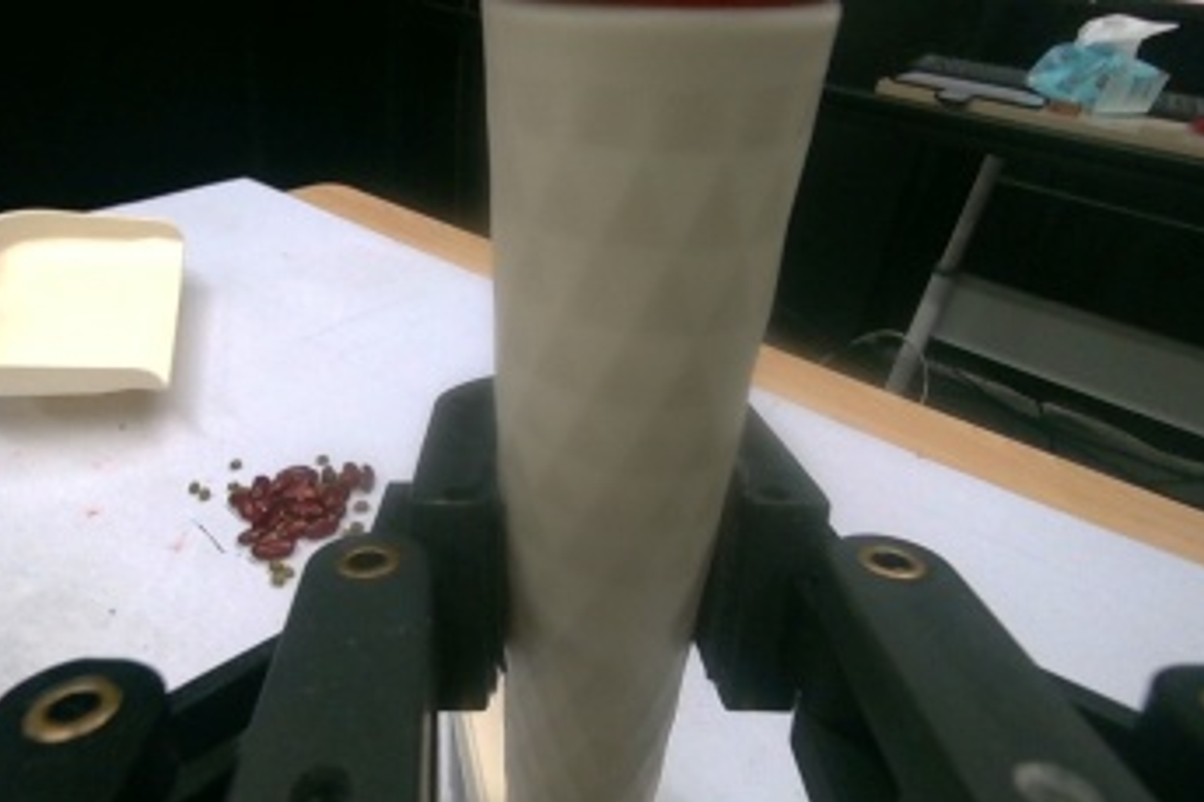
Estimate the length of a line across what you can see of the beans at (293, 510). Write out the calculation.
Physical span ~ 5.4 cm
Edge pixels: (246, 526), (366, 488)
Apparent span = sqrt((366 - 246)**2 + (526 - 488)**2) = 126 px
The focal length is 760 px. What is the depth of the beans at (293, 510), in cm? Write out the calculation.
Depth = focal length * physical span / apparent span = 760 * 5.4 / 126 = 32.6 cm
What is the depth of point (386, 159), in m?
1.635
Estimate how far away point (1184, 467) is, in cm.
159.6
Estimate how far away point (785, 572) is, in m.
0.077
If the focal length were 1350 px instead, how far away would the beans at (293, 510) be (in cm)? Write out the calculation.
Depth = focal length * physical span / apparent span = 1350 * 5.4 / 126 = 57.9 cm
